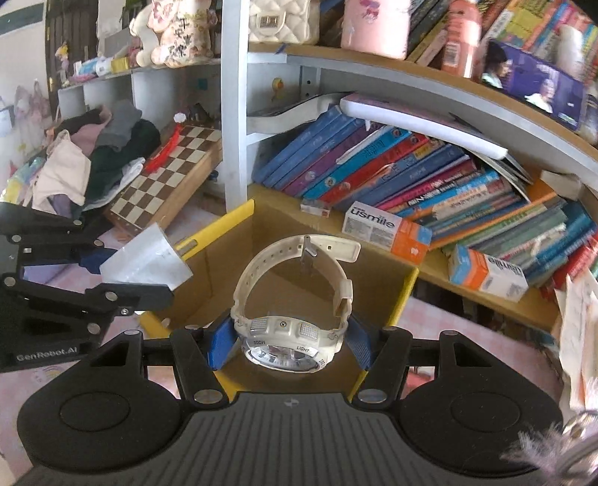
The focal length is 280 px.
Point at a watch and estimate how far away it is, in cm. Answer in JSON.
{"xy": [291, 345], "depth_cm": 11.4}
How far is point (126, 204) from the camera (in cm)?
46.8
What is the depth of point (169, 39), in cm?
34.7
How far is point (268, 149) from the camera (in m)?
0.532
